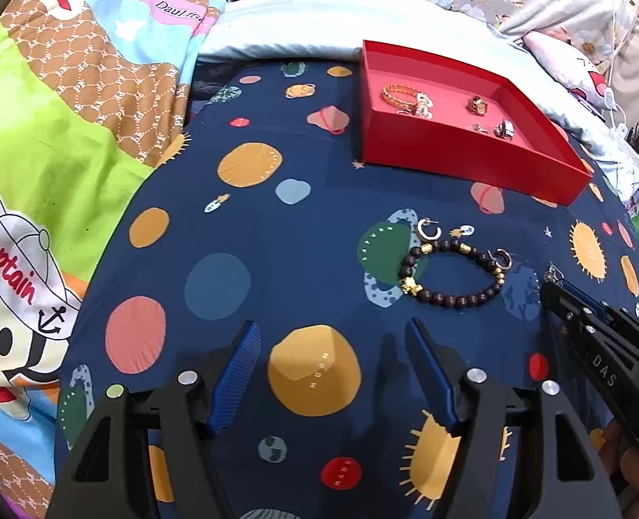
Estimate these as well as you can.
- the spot at pixel 360,414 depth estimate (centimetres): 11.7
- depth diff the spot at pixel 365,186 - the spot at pixel 433,437 (centimetres): 8.3
- distance camera to the spot at pixel 162,337 (centimetres): 13.0
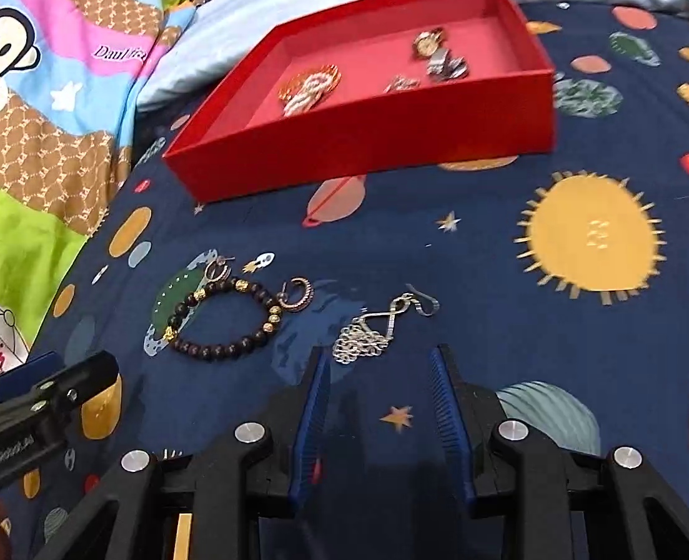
- the spot at pixel 98,90 depth estimate (centimetres): 46.1
- depth diff the spot at pixel 228,363 - the spot at pixel 607,469 (centimetres): 12.2
- distance camera to the spot at pixel 394,312 (centimetres): 16.4
